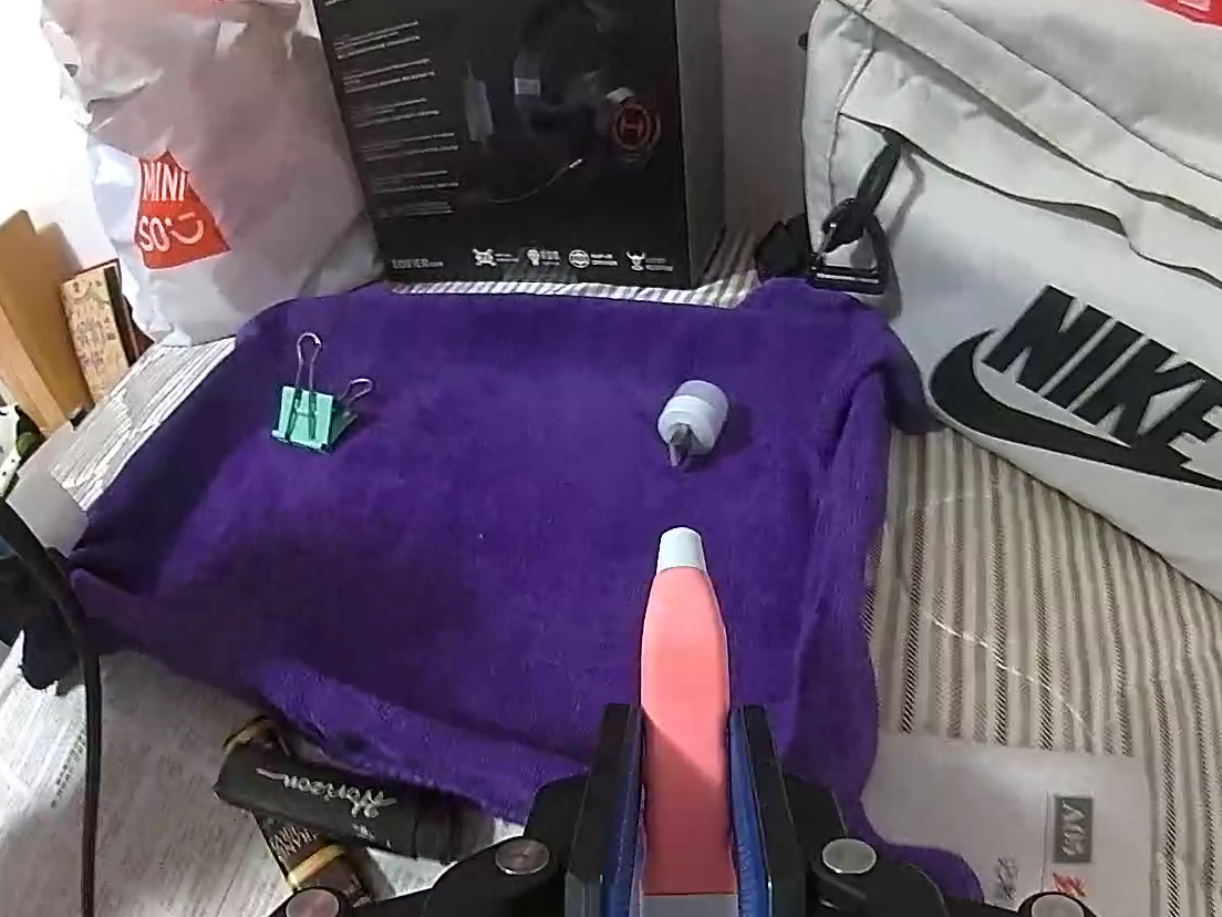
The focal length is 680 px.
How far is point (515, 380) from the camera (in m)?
0.306
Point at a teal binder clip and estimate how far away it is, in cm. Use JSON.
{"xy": [313, 413], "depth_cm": 28.4}
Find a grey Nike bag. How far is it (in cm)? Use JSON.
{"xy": [1170, 332], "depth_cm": 16.9}
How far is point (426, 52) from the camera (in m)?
0.269
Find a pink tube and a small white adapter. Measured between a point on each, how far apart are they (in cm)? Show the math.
Pink tube: at (684, 683), depth ≈ 12.1 cm
Small white adapter: at (693, 418), depth ≈ 25.4 cm
Difference in the image plane ≈ 7.4 cm
Depth difference = 25.4 − 12.1 = 13.3 cm
Straight-line distance = √(difference in the image plane² + depth difference²) = √(7.4² + 13.3²) = 15.2 cm
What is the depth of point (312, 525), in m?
0.258
